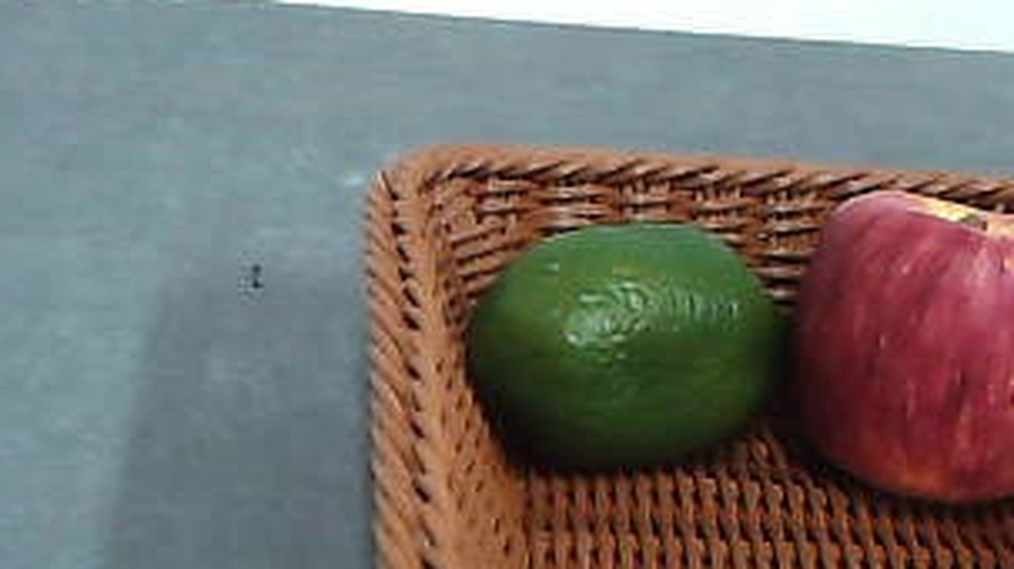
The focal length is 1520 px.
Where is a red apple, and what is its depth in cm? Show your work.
Pixel: (945, 319)
Edges: (919, 497), (972, 207)
Size in pixels = √((972 − 919)² + (497 − 207)²) = 295 px
Actual size ≈ 6.7 cm
Distance from the camera = focal length × actual size ÷ size in pixels = 1520 × 6.7 ÷ 295 = 34.5 cm
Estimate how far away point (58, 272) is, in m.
0.46
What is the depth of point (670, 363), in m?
0.34
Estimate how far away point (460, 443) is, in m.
0.30
